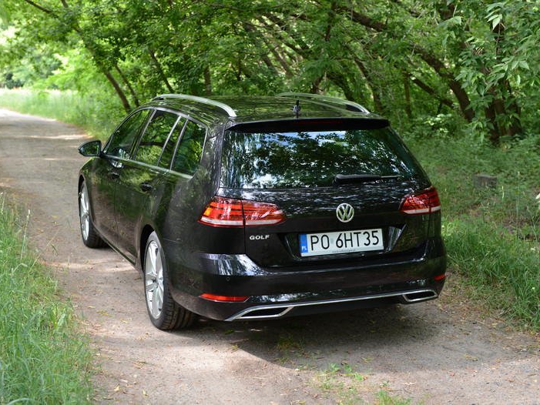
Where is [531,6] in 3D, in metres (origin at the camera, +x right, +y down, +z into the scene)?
(2.50, -1.87, 6.00)

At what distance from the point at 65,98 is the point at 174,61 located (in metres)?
21.0

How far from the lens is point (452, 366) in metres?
4.24

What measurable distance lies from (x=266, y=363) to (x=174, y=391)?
72 centimetres

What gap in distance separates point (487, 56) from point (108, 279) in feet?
14.4

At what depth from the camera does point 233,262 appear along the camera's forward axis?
3.97 meters

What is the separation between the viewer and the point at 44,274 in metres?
5.73

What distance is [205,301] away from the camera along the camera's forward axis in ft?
13.5

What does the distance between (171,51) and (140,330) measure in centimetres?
894

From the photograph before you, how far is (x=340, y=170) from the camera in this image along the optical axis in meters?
4.22

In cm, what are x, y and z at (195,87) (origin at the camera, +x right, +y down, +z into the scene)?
(-150, -232, 1254)

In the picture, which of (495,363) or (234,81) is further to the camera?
(234,81)

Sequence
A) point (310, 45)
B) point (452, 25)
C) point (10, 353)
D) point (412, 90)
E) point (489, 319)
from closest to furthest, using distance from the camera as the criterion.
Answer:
point (10, 353) → point (489, 319) → point (452, 25) → point (310, 45) → point (412, 90)

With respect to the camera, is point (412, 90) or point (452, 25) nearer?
point (452, 25)

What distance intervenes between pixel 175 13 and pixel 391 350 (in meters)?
8.49

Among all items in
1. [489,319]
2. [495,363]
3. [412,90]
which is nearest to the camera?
[495,363]

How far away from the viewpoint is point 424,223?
436 cm

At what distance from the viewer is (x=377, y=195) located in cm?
418

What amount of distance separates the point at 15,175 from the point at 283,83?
5583 mm

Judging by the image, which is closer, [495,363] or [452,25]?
[495,363]

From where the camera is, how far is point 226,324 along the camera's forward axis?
16.5 feet

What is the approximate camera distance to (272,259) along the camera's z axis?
3971mm

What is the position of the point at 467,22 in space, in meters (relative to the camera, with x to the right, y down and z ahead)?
(2.35, -2.15, 7.48)
